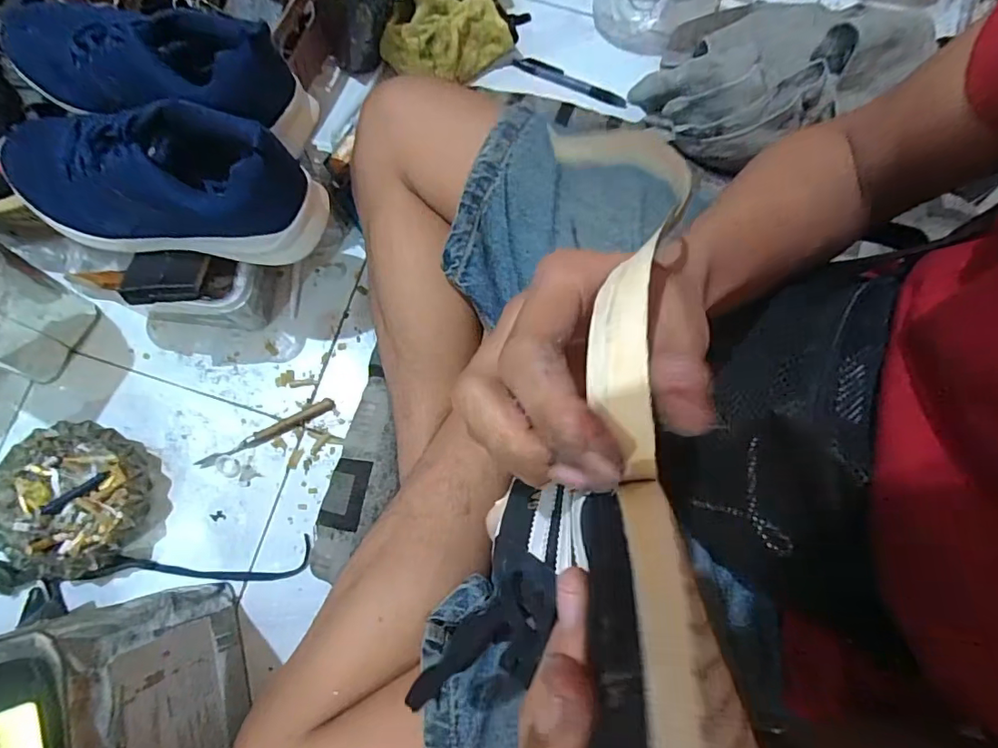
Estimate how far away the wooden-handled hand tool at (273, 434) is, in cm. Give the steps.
Opposite edges: (203, 467), (334, 402)
Physical size across the view ≈ 15.5 cm
Size in pixels = √((334 − 203)² + (467 − 402)²) = 146 px
Focal length ≈ 510 px
Depth = focal length × physical size ÷ size in pixels = 510 × 15.5 ÷ 146 = 54.1 cm
